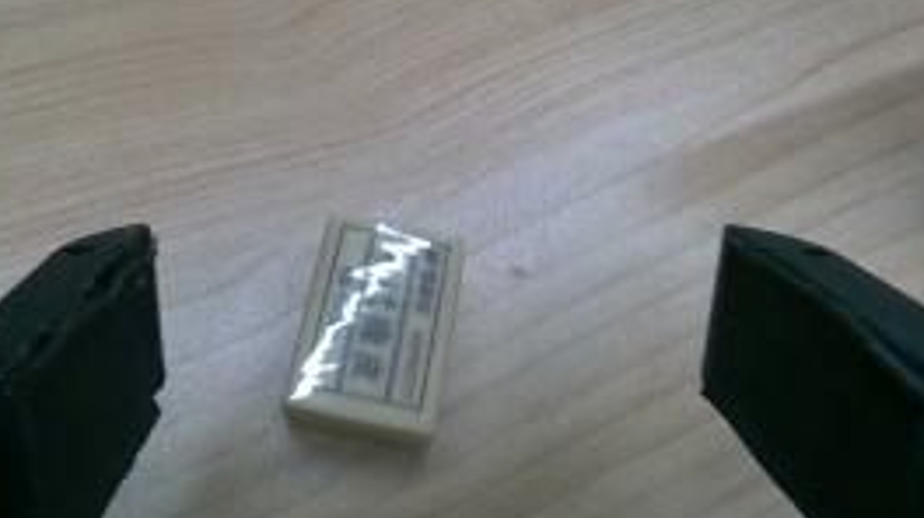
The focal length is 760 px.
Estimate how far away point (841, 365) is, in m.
0.07
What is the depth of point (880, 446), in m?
0.07
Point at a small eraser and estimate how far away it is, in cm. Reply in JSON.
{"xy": [390, 271], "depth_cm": 11.7}
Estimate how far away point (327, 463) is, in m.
0.12
